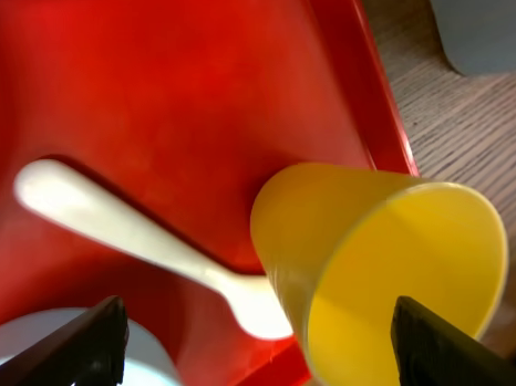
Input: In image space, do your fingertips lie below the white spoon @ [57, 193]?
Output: Yes.
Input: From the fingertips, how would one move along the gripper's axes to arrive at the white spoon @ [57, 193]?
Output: The white spoon @ [57, 193] is 7.8 centimetres to the left, 1.0 centimetres up and 5.1 centimetres forward.
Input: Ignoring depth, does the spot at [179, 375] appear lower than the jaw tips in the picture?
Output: Yes.
